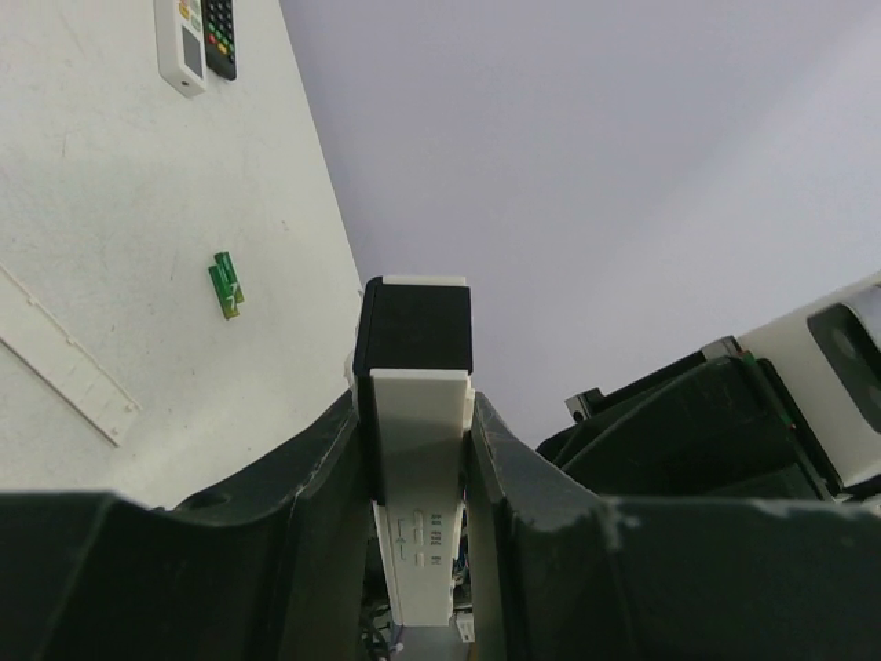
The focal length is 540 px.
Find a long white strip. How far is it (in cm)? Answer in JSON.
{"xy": [32, 333], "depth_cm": 26.8}
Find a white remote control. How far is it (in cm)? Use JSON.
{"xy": [172, 47], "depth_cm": 41.5}
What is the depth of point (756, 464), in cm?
18.2
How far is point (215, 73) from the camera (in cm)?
49.6
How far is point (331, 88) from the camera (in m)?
0.737
